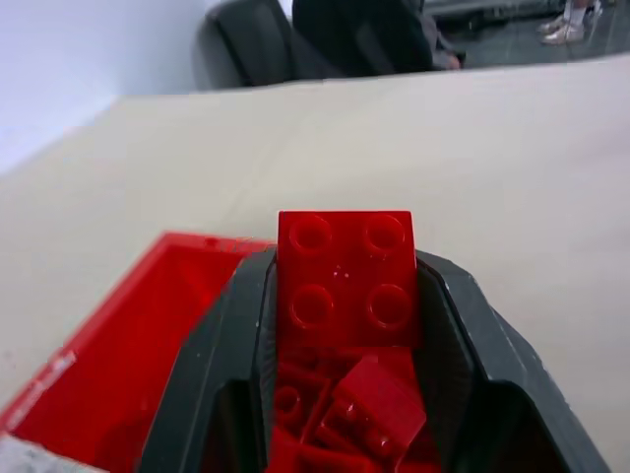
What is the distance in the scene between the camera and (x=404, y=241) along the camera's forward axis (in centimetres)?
9.0

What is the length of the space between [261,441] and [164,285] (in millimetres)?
165

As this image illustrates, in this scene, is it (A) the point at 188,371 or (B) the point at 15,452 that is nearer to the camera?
(A) the point at 188,371

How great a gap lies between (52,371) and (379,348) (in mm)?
153

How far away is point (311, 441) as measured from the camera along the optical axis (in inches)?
6.30

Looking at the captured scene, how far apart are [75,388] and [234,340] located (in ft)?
0.492

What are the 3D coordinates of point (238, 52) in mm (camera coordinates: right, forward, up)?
(-181, 918, 442)

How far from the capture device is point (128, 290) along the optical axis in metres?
0.198

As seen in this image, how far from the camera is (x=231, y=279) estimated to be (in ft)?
0.255

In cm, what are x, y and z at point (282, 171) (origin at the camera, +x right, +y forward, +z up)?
(-3.5, 41.8, 7.1)

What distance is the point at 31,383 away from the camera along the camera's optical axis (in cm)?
16.1

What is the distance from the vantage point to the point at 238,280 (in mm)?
77

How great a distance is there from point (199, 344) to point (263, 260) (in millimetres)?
26

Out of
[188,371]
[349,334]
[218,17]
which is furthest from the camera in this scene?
[218,17]

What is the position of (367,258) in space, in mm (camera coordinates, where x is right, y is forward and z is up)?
(12, 90, -5)

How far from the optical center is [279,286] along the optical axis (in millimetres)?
90

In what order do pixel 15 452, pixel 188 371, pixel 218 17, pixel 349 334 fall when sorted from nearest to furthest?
pixel 188 371 < pixel 349 334 < pixel 15 452 < pixel 218 17

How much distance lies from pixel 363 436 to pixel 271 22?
1071mm

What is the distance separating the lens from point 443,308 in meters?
0.071

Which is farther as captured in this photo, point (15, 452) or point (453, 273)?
point (15, 452)

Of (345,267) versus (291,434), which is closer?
(345,267)

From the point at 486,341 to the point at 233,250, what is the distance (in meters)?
0.156

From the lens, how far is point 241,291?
2.91 inches
